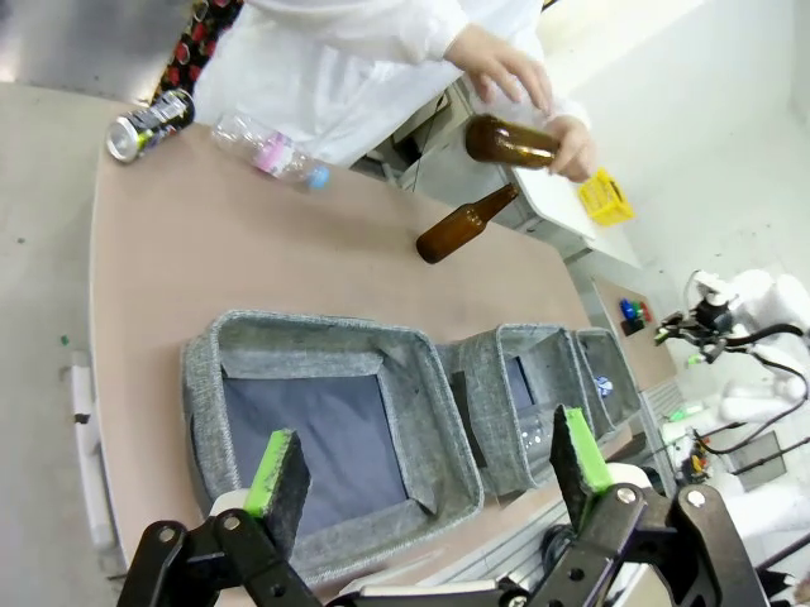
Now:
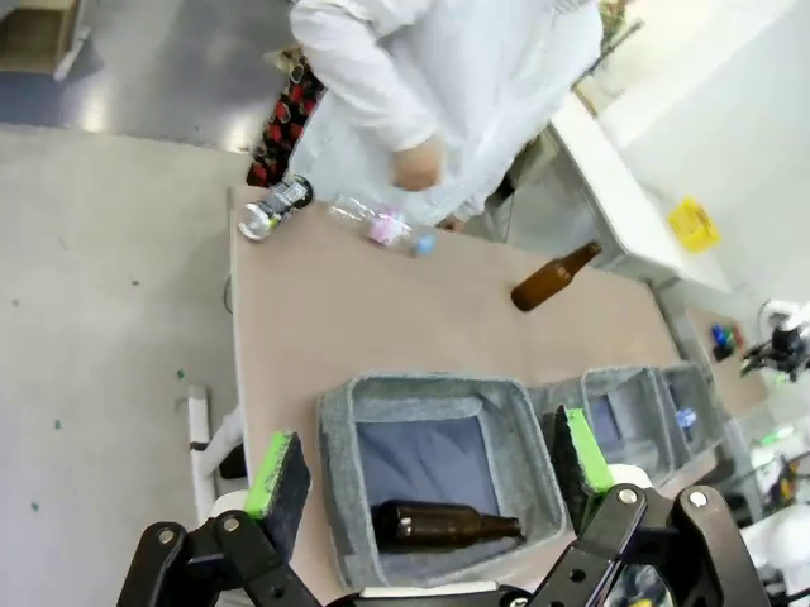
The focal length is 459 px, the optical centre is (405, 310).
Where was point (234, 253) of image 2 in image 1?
[97, 177]
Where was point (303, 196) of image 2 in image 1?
[181, 113]
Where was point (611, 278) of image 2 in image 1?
[524, 237]
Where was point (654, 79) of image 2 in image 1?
[576, 51]
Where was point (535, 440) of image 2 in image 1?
[446, 402]
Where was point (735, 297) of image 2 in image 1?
[645, 274]
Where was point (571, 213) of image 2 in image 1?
[481, 177]
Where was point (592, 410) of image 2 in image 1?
[508, 371]
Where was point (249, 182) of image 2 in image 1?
hidden
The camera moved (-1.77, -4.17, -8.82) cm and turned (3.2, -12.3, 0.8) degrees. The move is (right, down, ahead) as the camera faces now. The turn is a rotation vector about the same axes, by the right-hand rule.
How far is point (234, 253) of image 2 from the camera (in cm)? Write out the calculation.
Match in image 1: (97, 177)
Lens distortion: too large to triangulate
Depth ≈ 54.8 cm
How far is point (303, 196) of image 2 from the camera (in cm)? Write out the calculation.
Match in image 1: (181, 113)
Lens distortion: too large to triangulate
Depth ≈ 60.1 cm
